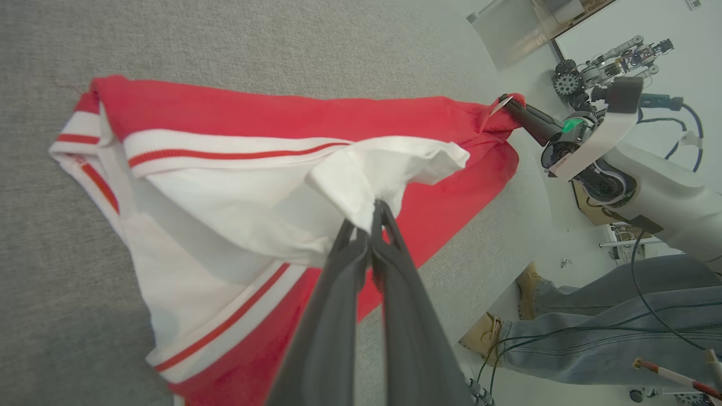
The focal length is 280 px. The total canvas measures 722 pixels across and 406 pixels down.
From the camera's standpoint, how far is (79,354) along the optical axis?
0.337 ft

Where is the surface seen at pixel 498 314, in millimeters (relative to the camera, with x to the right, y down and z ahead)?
(462, 404, 908)

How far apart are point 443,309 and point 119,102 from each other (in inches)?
10.92

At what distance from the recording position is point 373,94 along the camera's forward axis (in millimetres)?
253

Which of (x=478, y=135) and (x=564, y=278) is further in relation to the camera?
(x=564, y=278)

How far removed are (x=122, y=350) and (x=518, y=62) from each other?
113.25 inches

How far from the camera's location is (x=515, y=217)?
0.401 meters

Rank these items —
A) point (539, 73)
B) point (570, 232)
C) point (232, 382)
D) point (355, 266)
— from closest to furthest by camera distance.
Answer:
point (355, 266) → point (232, 382) → point (570, 232) → point (539, 73)

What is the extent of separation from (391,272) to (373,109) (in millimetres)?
195

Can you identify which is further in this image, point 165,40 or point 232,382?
point 165,40

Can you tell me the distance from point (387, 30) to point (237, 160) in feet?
0.846

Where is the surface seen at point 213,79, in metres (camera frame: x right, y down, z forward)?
(-0.088, -0.069, 0.163)

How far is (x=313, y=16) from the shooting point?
0.235 meters

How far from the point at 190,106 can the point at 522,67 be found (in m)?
2.843

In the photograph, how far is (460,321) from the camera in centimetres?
28.1

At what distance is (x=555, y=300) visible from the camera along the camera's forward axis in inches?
33.92

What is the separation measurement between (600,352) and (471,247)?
0.552 metres

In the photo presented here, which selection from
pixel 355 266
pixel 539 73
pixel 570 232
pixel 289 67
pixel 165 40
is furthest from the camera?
pixel 539 73

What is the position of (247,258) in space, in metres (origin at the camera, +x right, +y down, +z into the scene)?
(-0.060, 0.034, 0.145)

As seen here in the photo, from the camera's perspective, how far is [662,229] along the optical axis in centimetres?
28.4

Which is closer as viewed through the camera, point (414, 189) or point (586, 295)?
point (414, 189)

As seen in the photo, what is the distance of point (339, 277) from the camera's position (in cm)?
7.0

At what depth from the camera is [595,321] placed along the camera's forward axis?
1.982ft
